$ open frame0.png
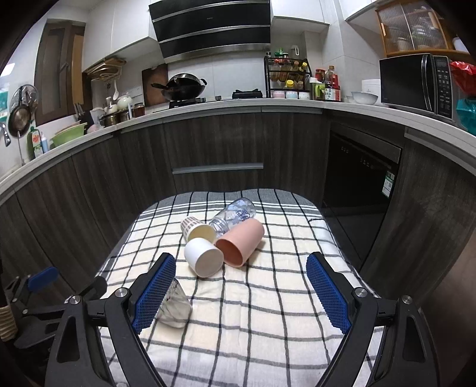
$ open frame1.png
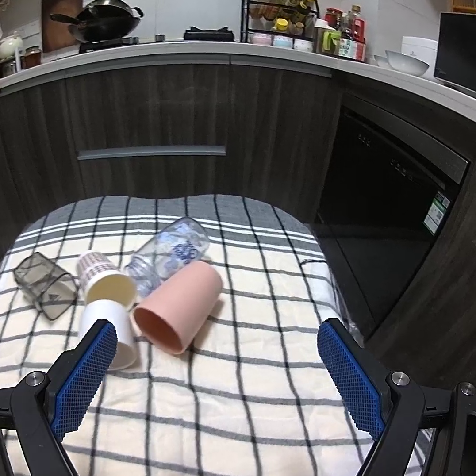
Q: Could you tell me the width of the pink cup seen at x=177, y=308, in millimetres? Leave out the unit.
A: 66
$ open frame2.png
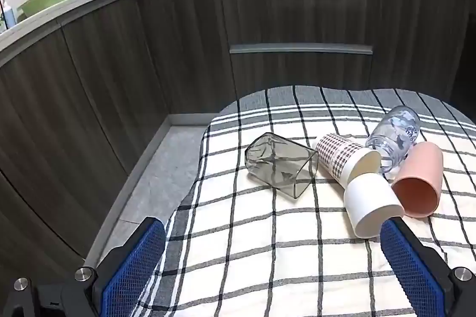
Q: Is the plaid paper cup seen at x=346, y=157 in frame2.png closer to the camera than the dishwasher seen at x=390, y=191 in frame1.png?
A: Yes.
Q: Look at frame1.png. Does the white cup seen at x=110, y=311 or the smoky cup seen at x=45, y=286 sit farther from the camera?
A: smoky cup
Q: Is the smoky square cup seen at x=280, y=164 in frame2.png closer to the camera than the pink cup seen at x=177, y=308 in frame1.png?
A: No.
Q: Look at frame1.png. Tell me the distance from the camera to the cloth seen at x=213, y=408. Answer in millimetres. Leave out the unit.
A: 255
